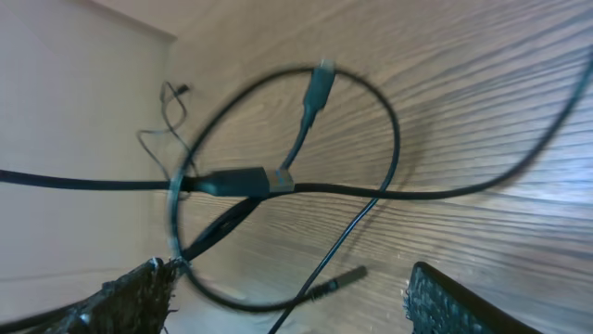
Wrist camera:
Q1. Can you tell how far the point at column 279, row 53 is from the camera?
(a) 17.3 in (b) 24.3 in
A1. a

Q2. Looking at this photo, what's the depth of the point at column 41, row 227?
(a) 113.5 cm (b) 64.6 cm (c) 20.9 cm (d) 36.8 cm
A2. b

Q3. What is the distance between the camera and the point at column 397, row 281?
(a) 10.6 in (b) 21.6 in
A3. a

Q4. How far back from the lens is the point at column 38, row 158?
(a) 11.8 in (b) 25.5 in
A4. b

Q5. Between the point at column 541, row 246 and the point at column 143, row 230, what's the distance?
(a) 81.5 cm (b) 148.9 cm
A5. a

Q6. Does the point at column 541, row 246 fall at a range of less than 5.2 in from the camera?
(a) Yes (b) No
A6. b

